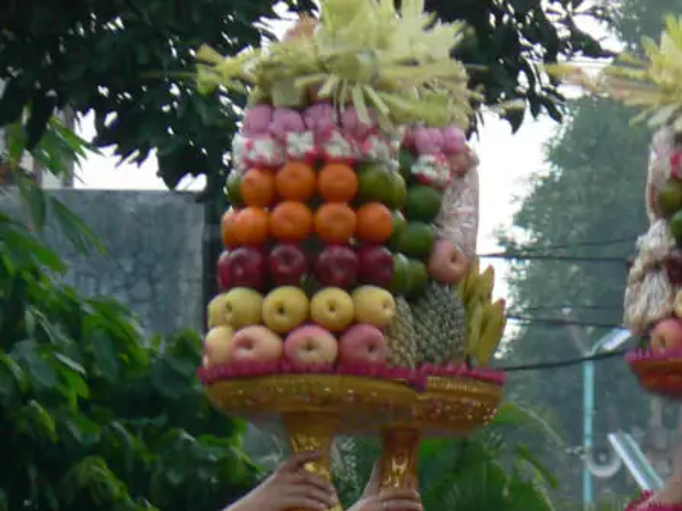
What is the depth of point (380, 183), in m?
11.861
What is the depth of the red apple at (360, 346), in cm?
1179.9
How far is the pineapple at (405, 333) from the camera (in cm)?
1215.6
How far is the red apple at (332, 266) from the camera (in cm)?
1177.4
